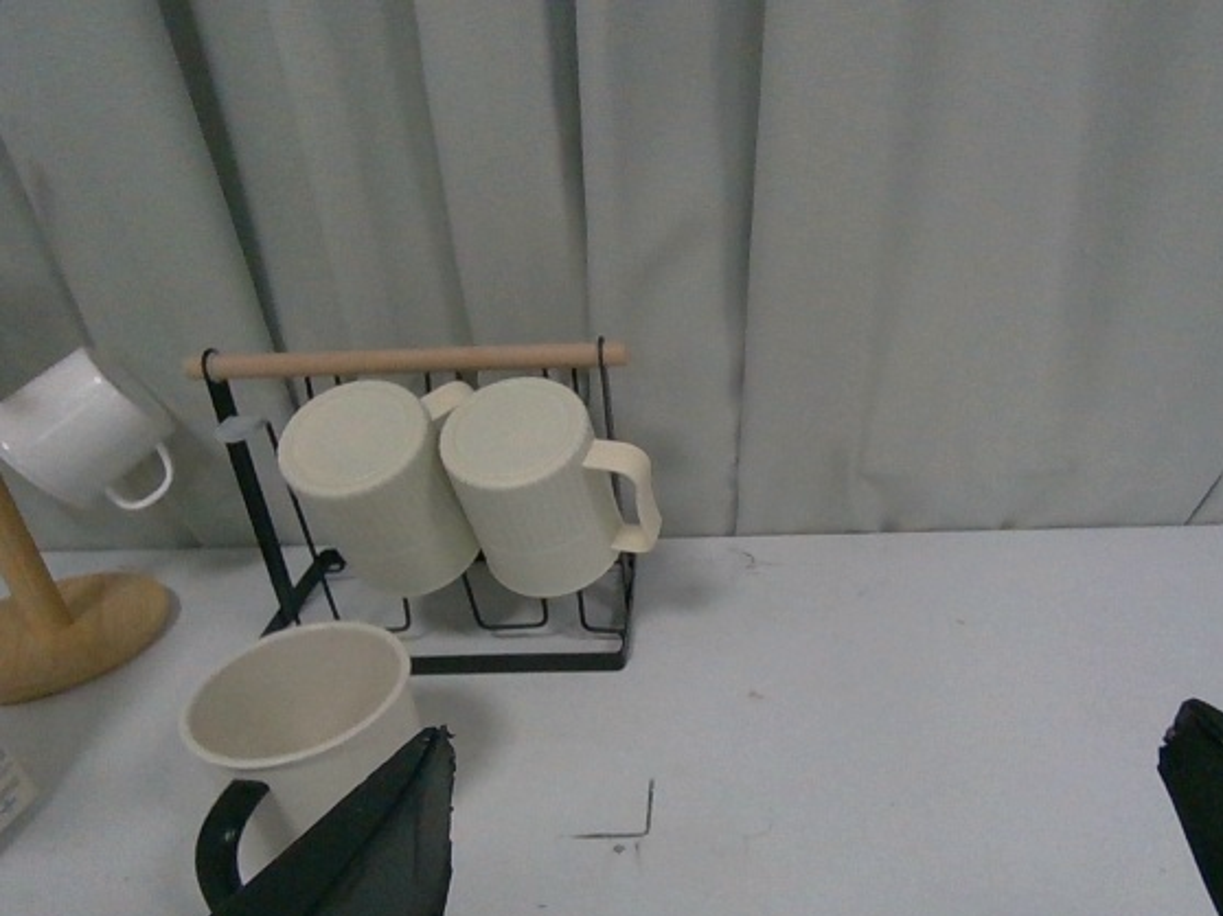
Would the robot find the cup too wide for its fingers, which open to 5.8 in?
no
Against the cup, is the wooden stand at pixel [71, 630] positioned right or left in this shot?
left
is the wooden stand at pixel [71, 630] down or up from the cup in the frame
down
